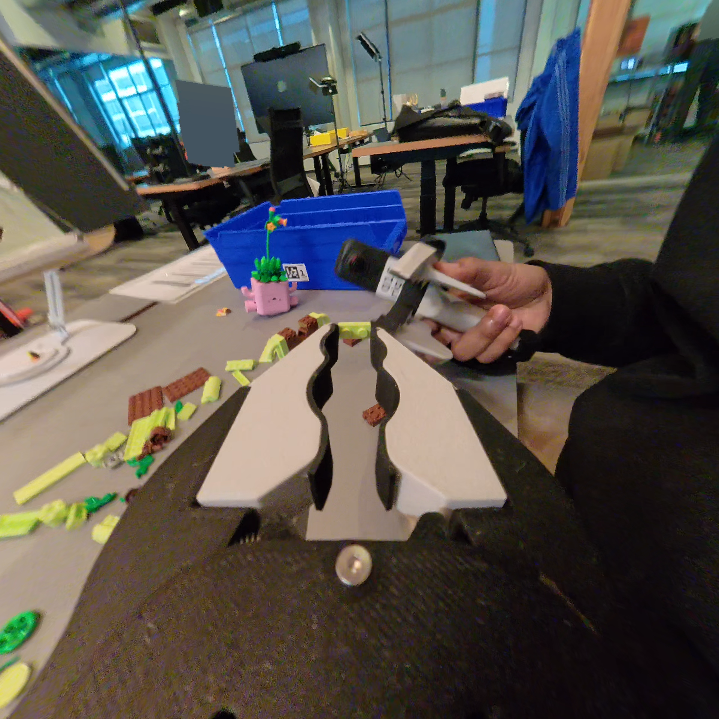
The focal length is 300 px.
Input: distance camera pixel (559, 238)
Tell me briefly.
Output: Depth: 2.22 m.
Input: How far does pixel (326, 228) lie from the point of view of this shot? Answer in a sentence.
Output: The depth is 0.42 m.
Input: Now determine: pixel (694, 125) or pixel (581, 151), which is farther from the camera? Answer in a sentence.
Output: Pixel (694, 125) is further.
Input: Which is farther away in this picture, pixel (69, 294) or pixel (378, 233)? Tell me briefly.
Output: Pixel (69, 294).
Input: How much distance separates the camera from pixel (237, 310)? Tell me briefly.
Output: Looks like 0.48 m.
